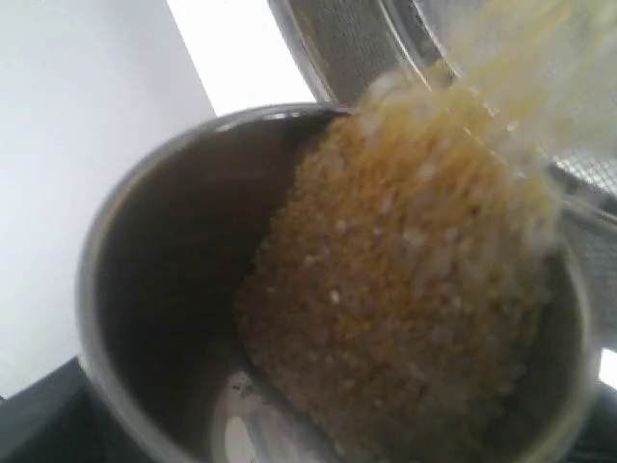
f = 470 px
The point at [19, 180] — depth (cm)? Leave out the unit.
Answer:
65.1
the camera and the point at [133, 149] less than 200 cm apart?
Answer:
Yes
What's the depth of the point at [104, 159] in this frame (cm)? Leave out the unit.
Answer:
71.7
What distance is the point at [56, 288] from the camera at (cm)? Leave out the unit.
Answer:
72.9
